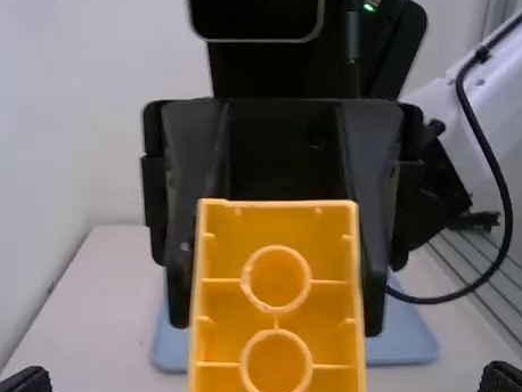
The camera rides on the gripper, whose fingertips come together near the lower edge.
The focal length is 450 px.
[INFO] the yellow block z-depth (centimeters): 8
